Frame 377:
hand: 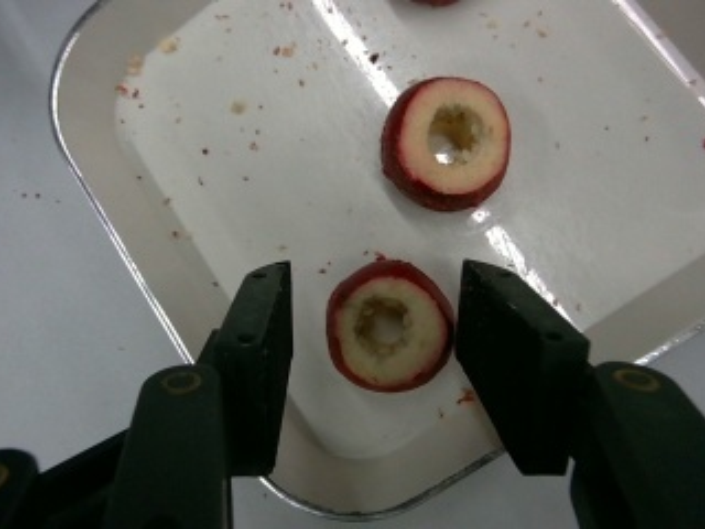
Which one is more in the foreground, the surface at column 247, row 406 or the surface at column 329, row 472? the surface at column 247, row 406
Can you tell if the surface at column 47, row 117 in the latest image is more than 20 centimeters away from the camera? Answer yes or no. No
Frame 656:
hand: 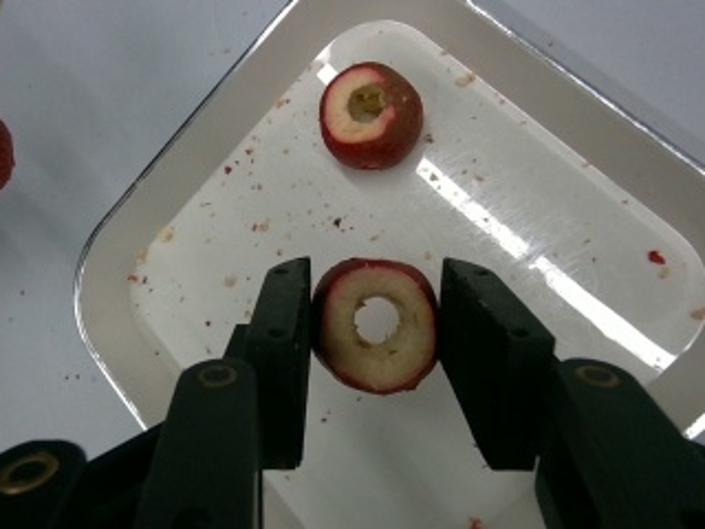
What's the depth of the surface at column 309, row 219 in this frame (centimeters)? Around 14.9 centimeters.
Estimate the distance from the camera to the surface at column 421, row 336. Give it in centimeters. About 8.5 centimeters.
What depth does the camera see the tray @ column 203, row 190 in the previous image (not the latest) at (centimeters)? Approximately 13.5 centimeters.
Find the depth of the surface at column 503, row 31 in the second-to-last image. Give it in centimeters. The camera is 12.5 centimeters from the surface at column 503, row 31 in the second-to-last image.
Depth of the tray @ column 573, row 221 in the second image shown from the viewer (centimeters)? Roughly 13.0 centimeters.
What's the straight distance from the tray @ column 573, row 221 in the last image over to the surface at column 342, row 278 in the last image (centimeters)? About 7.5 centimeters apart.
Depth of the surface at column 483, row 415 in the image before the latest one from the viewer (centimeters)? It's roughly 11.6 centimeters from the lens.
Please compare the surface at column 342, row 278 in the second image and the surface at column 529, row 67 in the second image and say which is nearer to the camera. The surface at column 342, row 278 in the second image is closer to the camera.
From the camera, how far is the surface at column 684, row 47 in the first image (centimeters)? Looks like 11.8 centimeters.
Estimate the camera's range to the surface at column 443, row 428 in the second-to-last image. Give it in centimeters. Somewhere near 12.1 centimeters.
